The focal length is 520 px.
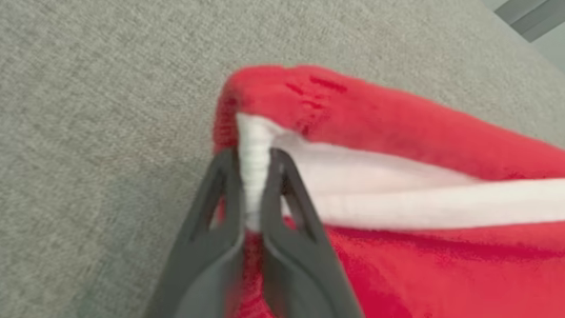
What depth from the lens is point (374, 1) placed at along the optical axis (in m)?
0.232

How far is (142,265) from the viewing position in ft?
0.392

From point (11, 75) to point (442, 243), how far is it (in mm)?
138

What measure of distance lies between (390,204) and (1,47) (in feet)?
0.376

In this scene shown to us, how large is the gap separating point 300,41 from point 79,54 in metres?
0.083

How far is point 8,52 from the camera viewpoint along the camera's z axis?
121 mm

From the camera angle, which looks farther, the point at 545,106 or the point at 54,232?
the point at 545,106

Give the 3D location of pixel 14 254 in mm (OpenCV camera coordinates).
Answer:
(-57, 20, 105)

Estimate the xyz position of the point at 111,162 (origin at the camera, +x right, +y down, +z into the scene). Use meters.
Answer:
(-0.043, 0.001, 0.125)

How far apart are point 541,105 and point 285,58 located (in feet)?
0.571

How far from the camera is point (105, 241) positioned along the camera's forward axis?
117 mm

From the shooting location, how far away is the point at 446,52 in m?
0.249

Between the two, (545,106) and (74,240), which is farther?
(545,106)

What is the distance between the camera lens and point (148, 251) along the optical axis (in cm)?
12.2

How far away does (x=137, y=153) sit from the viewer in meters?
0.130

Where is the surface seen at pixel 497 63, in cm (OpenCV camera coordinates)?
(11.2, -5.0, 27.9)

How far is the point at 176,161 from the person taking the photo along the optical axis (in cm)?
13.6

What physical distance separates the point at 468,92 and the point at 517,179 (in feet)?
0.200

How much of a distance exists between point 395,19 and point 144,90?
5.40 inches

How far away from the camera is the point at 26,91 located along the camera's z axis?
12.0 centimetres
